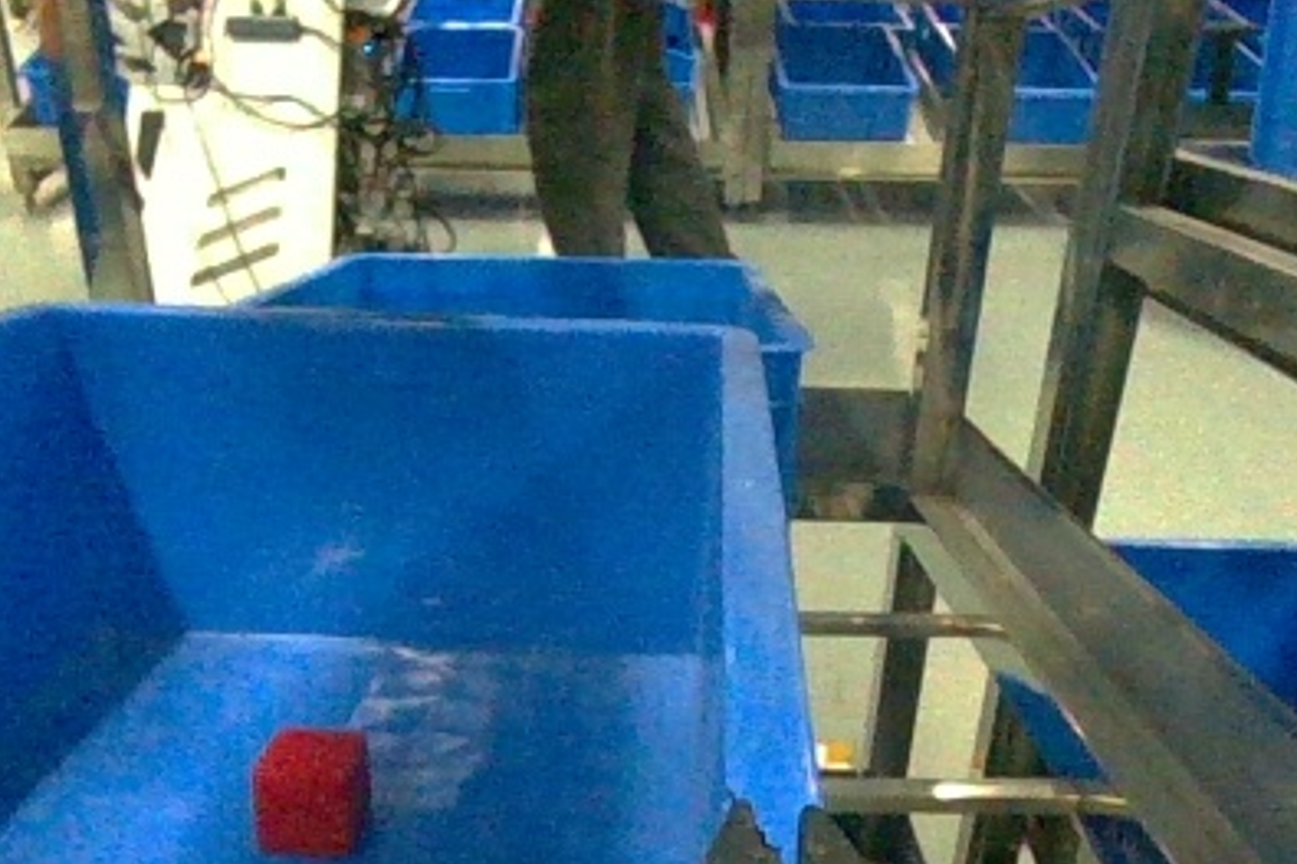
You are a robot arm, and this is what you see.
**The block less wide than 10 centimetres? Answer in JSON.**
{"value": true}

**How far is the block from me, looking through this camera (centimetres)? Answer in JSON.**
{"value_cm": 48.9}

